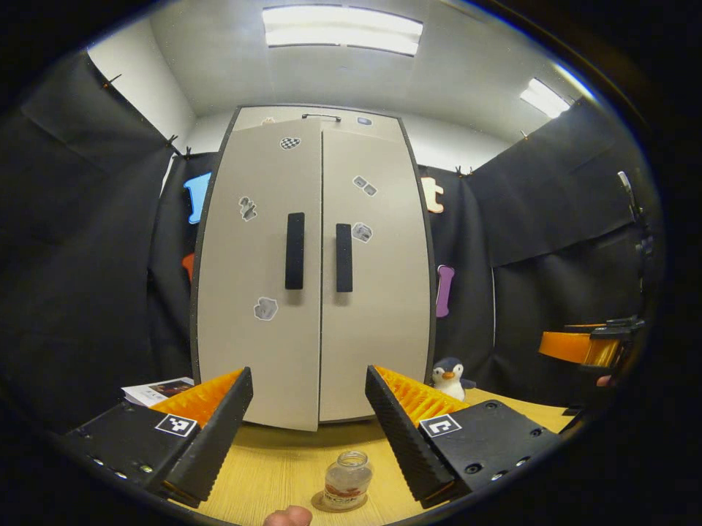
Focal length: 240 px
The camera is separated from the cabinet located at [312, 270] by 35.4 centimetres.
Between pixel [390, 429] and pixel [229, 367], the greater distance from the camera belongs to pixel [229, 367].
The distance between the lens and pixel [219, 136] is 150.2 centimetres.
